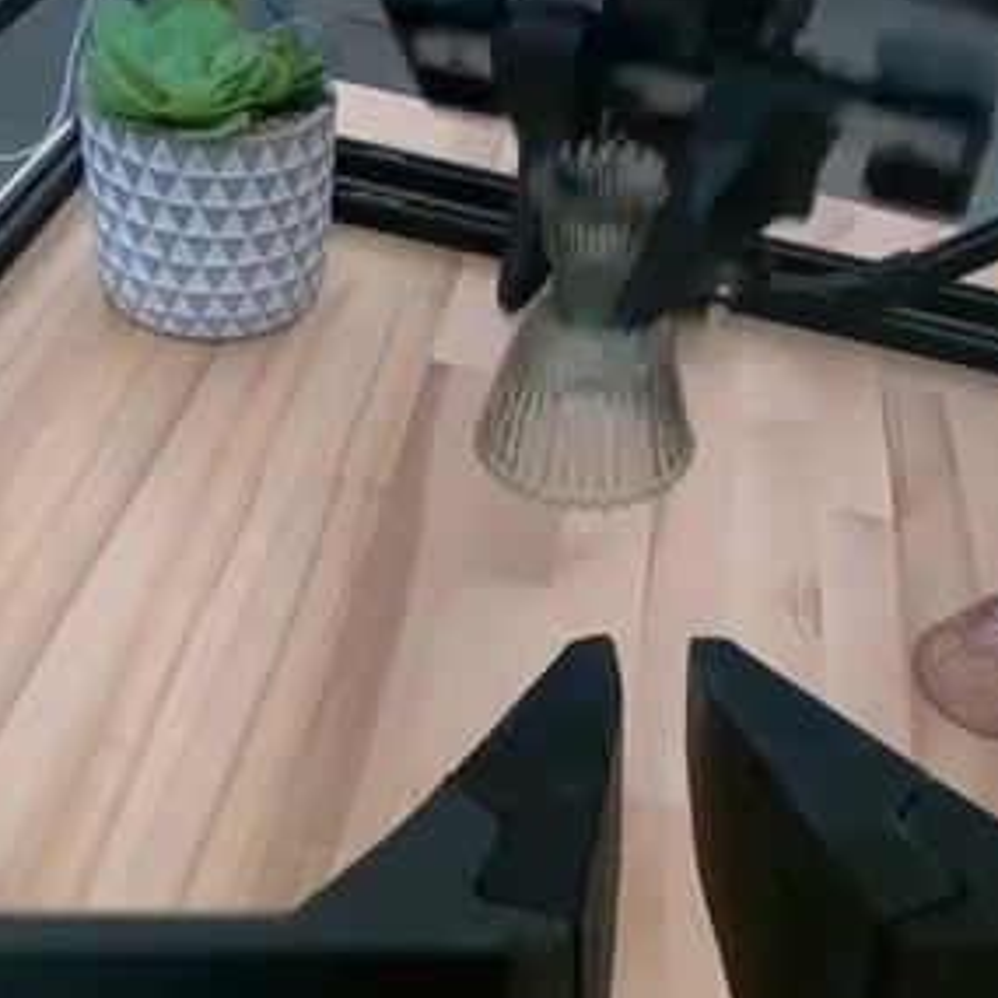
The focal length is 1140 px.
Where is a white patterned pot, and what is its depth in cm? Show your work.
Pixel: (208, 204)
Opposite edges: (96, 228), (330, 218)
Span in the image = √((330 - 96)² + (228 - 218)²) = 234 px
True span ≈ 12.3 cm
Distance from the camera = focal length · true span / span in the image = 1140 · 12.3 / 234 = 59.9 cm
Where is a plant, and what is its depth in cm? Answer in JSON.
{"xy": [201, 75], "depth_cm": 54.4}
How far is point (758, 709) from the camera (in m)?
0.087
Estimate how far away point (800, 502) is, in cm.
63.9
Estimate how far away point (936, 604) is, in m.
0.603
